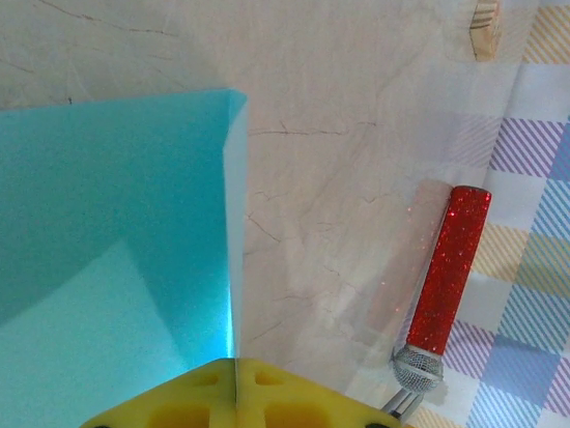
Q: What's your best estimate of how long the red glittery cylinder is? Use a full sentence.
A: The longest measurement of the red glittery cylinder is around 7.2 inches.
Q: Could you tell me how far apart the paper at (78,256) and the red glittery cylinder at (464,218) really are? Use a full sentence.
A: The real-world distance between the paper at (78,256) and the red glittery cylinder at (464,218) is approximately 17.4 inches.
